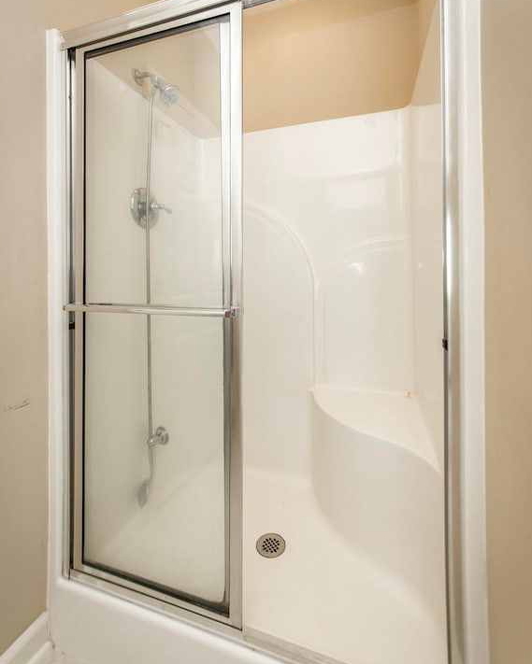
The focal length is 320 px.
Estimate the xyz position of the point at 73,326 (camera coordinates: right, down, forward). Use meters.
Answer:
(-0.59, -0.02, 1.00)

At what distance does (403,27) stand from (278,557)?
90.9 inches

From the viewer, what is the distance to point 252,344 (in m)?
1.72

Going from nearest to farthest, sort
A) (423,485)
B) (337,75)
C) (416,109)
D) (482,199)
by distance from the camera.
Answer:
(482,199)
(423,485)
(416,109)
(337,75)

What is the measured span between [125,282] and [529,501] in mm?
1131

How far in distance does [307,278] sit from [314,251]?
138mm

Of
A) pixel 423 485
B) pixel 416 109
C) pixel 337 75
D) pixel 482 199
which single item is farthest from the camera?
pixel 337 75

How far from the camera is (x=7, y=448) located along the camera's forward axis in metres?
0.87

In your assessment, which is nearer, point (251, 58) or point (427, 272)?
point (427, 272)

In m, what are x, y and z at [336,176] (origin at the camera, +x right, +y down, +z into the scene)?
(0.34, -0.75, 1.56)

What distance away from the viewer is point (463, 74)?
0.67 metres

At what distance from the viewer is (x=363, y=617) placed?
3.07 feet

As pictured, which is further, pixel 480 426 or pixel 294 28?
pixel 294 28

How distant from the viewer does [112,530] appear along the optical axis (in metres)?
1.06

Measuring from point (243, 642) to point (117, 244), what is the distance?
1.20 m

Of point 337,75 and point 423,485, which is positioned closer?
point 423,485

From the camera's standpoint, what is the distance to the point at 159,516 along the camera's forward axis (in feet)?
3.50

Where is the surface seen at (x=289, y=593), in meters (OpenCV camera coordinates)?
(0.07, 0.84, 1.01)

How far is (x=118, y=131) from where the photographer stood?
1.06 metres

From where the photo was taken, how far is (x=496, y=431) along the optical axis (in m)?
0.62

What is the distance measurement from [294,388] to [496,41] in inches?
53.9

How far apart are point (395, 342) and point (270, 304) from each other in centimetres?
64

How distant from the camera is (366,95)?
5.03ft
